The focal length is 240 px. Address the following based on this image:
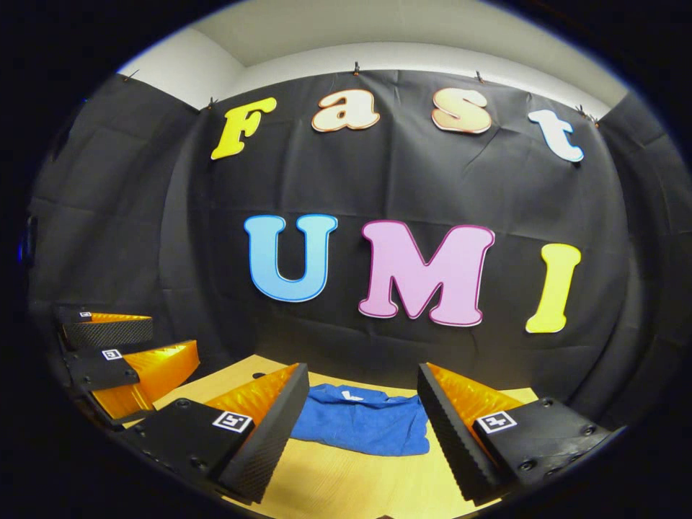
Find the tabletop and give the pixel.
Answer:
(345,484)

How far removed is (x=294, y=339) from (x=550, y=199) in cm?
98.4

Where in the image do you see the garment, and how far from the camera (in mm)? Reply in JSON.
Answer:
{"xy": [362, 429], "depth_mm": 438}

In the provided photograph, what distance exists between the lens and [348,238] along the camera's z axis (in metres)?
0.651

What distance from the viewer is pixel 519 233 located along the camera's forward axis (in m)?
0.494

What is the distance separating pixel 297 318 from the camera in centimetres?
73.7

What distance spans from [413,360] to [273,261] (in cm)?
56.5

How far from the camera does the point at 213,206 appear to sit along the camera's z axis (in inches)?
31.66

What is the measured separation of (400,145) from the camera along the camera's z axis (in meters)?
0.587

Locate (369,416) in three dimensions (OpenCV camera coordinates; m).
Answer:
(0.057, 0.493, 0.502)

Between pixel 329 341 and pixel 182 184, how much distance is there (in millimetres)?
916

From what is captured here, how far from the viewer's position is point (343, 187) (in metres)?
0.647

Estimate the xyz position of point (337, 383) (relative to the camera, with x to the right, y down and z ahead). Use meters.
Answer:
(-0.036, 0.494, 0.710)

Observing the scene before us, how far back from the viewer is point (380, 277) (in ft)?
2.046

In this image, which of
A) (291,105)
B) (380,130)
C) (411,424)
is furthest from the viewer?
(291,105)

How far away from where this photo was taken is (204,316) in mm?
814

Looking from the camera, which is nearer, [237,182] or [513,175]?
[513,175]

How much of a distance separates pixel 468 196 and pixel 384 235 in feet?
0.869
